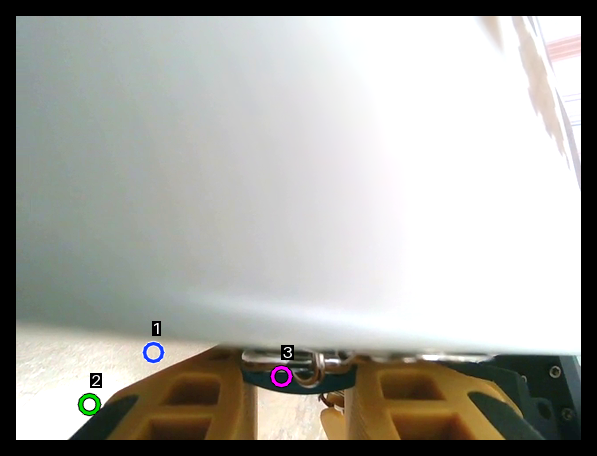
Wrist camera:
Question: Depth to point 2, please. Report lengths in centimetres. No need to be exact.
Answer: around 13 centimeters

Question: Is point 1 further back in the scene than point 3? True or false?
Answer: true

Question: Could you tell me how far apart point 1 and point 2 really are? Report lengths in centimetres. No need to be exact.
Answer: around 3 centimeters

